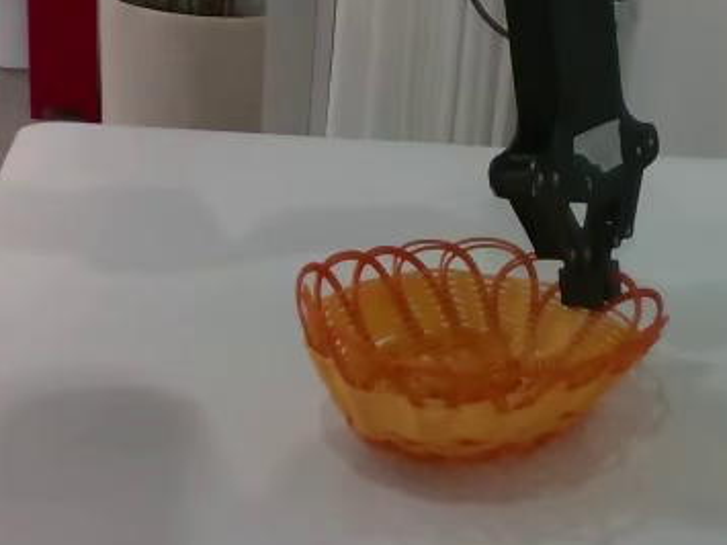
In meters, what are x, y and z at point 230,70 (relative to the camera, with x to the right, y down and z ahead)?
(-0.259, -0.395, 2.485)

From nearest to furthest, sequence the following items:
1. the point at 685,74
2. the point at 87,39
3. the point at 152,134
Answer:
the point at 152,134, the point at 685,74, the point at 87,39

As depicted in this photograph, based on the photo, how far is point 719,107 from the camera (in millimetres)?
1690

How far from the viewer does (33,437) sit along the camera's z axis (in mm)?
462

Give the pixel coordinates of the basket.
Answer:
[480,378]

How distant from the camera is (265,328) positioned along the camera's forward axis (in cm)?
56.2

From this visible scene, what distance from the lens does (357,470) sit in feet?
1.485

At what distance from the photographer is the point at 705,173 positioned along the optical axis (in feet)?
2.786

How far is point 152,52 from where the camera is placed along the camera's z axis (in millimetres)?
2565

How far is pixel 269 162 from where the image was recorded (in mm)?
797

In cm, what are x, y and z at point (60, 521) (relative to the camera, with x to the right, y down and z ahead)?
(-9.8, 8.1, 41.2)

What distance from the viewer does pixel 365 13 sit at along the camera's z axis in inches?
79.70

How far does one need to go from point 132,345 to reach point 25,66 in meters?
3.394

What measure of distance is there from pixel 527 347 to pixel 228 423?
0.439ft

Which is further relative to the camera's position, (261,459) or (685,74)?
(685,74)

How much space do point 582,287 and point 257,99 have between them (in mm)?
2013

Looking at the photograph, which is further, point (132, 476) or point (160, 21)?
point (160, 21)

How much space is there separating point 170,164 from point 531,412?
399 millimetres
